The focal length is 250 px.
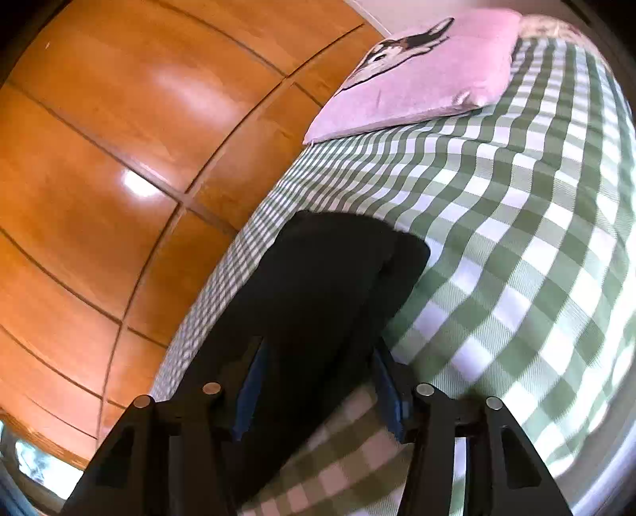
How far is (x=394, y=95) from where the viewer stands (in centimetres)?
21.0

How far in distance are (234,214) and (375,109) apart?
0.409 m

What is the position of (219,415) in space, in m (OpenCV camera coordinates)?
(-0.032, 0.047, 0.068)

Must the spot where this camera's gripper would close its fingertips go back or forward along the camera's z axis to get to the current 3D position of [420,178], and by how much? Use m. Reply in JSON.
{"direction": "forward", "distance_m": 0.032}

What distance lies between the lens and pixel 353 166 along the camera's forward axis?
0.868ft

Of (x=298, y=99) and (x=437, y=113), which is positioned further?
(x=298, y=99)

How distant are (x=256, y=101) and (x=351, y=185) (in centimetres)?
42.7

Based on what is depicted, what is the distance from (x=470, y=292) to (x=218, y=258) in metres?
0.571

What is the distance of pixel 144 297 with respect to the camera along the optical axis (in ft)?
1.714

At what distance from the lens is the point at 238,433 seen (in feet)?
0.216

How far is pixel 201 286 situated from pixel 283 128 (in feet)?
1.454

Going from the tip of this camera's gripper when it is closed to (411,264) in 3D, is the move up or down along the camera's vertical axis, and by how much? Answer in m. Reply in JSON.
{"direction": "up", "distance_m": 0.042}

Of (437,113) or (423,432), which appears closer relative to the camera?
(423,432)

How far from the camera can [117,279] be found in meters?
0.475

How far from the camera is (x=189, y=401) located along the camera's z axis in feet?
0.223

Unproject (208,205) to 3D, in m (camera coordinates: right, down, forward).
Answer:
(-0.246, -0.162, 0.517)

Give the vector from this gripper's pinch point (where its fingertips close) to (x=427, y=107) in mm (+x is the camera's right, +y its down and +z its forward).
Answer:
(104, -192, 39)

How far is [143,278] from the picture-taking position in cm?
50.7

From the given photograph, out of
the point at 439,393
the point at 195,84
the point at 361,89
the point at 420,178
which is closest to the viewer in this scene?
the point at 439,393

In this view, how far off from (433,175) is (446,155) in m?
0.022

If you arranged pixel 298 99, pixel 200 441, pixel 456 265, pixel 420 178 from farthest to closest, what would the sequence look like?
pixel 298 99, pixel 420 178, pixel 456 265, pixel 200 441

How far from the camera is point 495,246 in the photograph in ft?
0.305

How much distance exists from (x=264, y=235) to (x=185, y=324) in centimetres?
29.2

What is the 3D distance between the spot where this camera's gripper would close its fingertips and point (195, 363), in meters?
0.134

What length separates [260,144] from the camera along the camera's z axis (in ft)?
1.668

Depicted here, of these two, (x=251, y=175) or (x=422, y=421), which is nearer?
(x=422, y=421)

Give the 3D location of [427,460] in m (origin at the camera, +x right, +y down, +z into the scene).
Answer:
(0.030, 0.049, 0.045)
